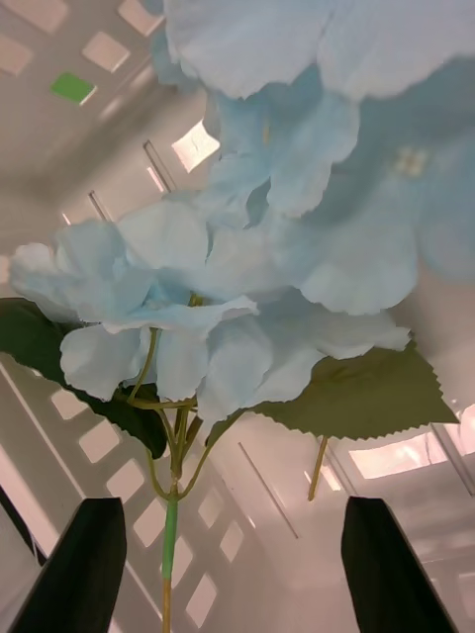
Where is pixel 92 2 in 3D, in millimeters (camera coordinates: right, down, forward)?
(-58, -128, 156)

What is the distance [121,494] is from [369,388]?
139 mm

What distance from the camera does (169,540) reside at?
202mm

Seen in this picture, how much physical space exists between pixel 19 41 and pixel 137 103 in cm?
6.5

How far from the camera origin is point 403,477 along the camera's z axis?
217 mm

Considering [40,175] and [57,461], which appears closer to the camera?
[57,461]

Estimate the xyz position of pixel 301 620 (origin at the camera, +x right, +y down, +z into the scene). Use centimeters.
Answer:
(3.9, 18.1, 22.8)

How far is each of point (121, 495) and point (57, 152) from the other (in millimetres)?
193

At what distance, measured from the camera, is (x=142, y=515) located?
205mm

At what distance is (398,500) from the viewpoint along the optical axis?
0.221 metres

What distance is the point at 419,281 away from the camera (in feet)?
0.627

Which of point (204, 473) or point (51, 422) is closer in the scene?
point (51, 422)

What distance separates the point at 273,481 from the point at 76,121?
0.792 feet

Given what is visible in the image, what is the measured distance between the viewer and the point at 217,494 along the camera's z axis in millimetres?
249

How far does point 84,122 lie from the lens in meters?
0.212

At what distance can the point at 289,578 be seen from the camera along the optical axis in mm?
250

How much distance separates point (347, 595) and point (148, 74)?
314 millimetres

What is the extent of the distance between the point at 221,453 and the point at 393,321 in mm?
138

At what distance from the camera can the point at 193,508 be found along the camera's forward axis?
0.230 meters

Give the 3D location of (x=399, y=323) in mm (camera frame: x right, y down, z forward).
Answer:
(83, 4, 197)

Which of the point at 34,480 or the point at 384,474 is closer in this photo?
the point at 34,480
